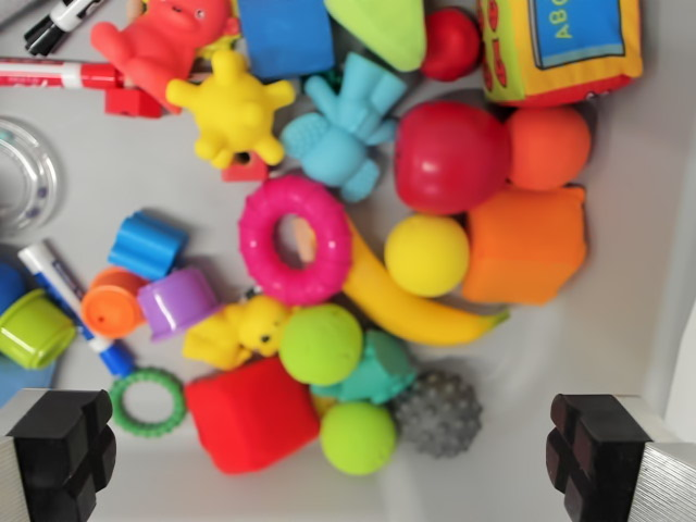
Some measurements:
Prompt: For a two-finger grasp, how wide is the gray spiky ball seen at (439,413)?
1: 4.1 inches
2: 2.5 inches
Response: 2

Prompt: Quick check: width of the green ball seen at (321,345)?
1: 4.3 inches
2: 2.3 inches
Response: 2

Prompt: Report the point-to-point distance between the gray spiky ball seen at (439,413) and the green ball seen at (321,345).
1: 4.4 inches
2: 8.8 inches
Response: 1

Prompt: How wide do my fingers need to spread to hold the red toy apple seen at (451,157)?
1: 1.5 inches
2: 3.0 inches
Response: 2

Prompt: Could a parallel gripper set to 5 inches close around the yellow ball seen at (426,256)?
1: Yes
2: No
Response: 1

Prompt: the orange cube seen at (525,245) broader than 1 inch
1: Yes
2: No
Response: 1

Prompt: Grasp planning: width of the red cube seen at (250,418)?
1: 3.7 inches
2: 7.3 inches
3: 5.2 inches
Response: 1

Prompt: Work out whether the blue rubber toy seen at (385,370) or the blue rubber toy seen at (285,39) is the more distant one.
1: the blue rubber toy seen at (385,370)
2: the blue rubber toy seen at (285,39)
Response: 1

